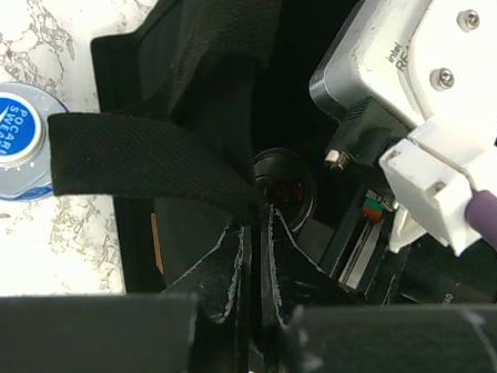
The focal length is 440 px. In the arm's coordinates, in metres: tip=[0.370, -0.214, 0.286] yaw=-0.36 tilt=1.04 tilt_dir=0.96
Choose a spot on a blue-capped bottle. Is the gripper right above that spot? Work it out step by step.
Blue-capped bottle: at (2, 135)
Going straight down, the gripper lands at: (146, 216)
Offset right in the image ~ -0.087 m
Offset up in the image ~ 0.035 m
Image right, in the arm's axes = (cos(yaw), sin(yaw)) = (cos(-0.36), sin(-0.36)) = (0.936, -0.352)
Image up, in the arm's axes = (-sin(yaw), cos(yaw)) = (0.352, 0.936)
Move = offset right * image right + offset up * image up = -0.087 * (0.936, -0.352) + 0.035 * (0.352, 0.936) = (-0.069, 0.063) m
New position = tip + move = (0.370, -0.214) + (-0.069, 0.063) = (0.301, -0.151) m
Distance to move = sqrt((-0.069)**2 + 0.063**2) = 0.093 m
Lined up (within 0.02 m)? 0.093 >= 0.02, so no
